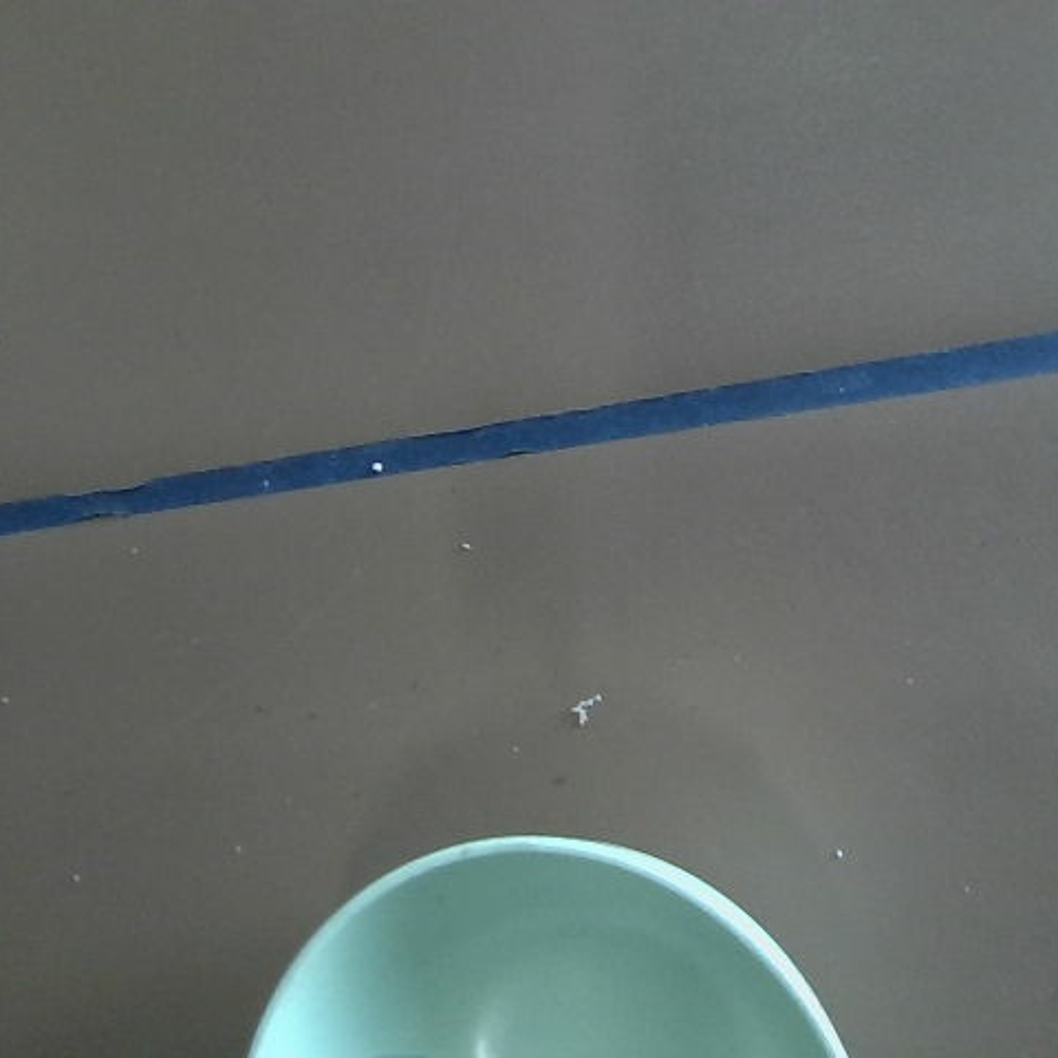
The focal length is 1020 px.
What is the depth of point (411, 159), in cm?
29.5
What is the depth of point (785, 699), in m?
0.258
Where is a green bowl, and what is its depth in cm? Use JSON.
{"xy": [501, 946], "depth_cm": 25.4}
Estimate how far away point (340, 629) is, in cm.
28.7
